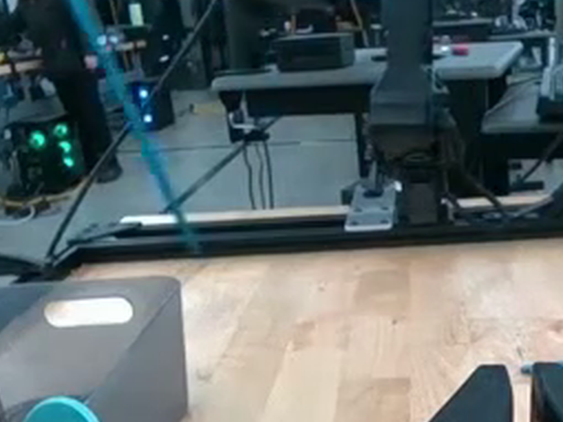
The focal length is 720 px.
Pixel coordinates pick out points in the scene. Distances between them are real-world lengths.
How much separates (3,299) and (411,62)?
0.422 m

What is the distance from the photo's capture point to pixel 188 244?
775mm

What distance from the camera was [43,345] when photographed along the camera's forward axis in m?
0.511

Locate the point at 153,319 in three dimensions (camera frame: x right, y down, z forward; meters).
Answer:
(-0.071, 0.063, 0.433)

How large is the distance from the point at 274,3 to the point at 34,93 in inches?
199.62

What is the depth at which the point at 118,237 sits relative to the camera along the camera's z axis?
33.51 inches

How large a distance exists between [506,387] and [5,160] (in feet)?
16.440

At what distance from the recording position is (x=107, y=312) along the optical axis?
0.501 meters

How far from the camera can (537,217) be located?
2.407 feet

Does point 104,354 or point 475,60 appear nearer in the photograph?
point 104,354

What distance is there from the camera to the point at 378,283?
0.655 m

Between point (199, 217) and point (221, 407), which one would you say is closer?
point (221, 407)

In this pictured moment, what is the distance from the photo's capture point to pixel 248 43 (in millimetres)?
1213

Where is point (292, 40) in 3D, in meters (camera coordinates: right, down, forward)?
(0.023, -0.271, 1.192)

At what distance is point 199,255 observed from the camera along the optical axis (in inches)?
31.13

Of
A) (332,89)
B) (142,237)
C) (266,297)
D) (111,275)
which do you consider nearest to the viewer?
(266,297)

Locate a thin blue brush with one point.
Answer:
[131, 118]

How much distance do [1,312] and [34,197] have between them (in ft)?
14.643
